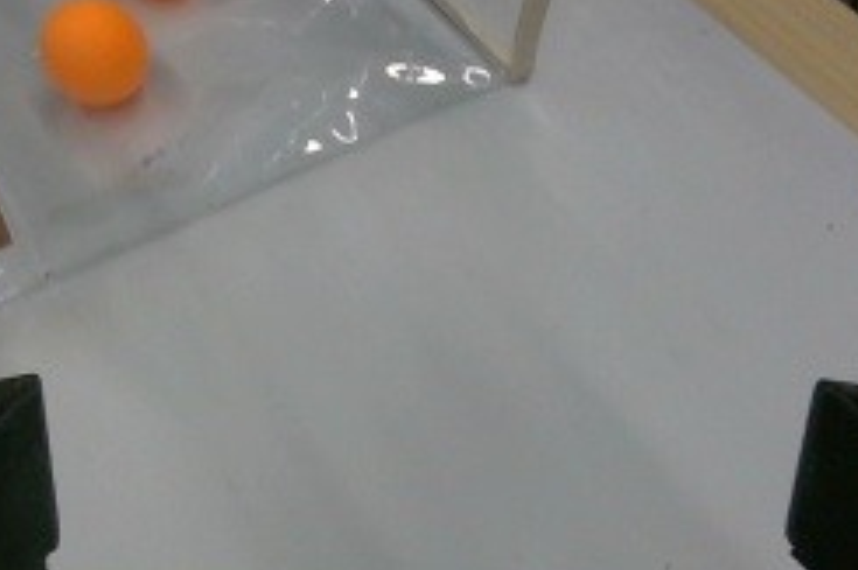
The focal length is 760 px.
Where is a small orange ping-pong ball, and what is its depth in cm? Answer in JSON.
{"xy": [96, 50], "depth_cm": 28.6}
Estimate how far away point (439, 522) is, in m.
0.235
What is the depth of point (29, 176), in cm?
29.2
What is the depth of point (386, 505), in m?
0.236
